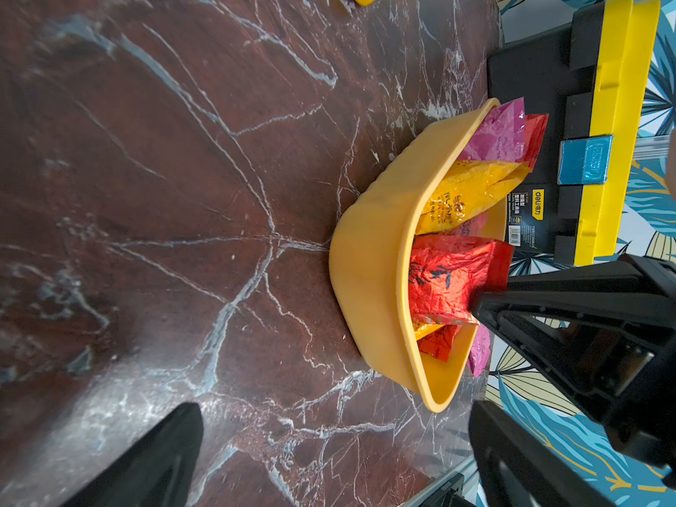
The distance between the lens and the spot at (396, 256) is 144 millimeters.
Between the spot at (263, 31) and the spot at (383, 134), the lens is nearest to the spot at (263, 31).
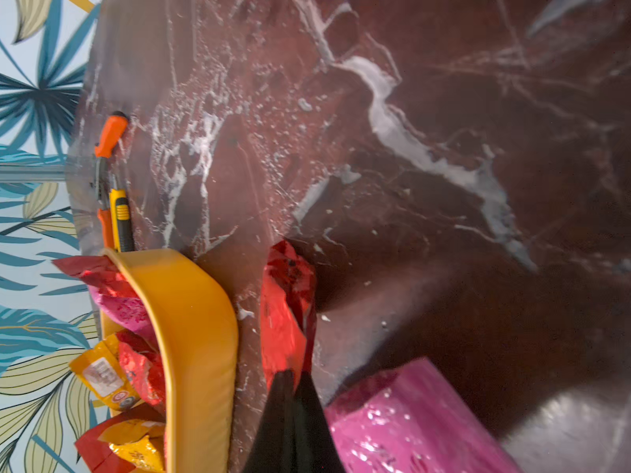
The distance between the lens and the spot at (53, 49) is 380 millimeters.
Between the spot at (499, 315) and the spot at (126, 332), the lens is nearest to the spot at (499, 315).
